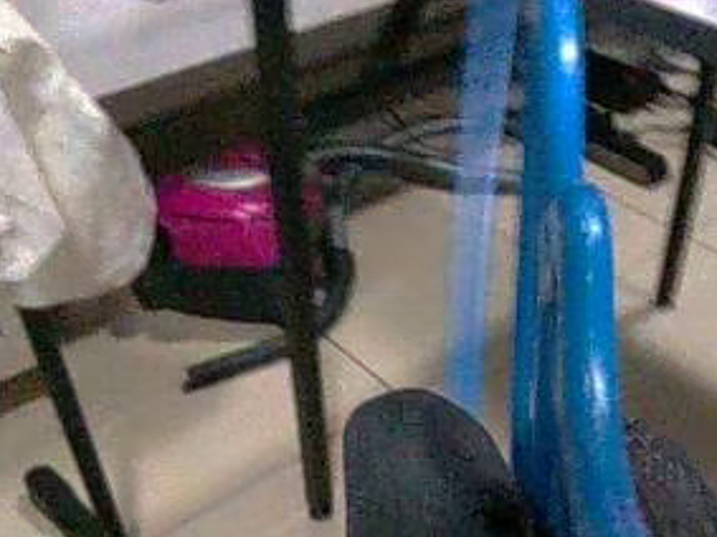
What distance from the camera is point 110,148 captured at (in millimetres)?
683

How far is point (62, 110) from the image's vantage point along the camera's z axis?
2.098ft

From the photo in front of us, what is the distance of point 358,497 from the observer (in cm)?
8.0

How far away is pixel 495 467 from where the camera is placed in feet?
0.26

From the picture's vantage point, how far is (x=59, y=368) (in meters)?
0.88

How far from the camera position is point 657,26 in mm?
430

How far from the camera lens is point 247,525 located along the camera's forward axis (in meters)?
1.14
